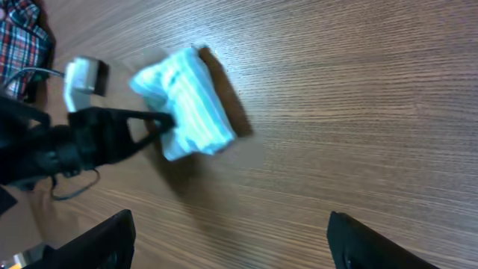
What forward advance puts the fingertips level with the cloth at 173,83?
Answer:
0.213m
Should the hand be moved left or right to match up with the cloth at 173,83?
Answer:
left
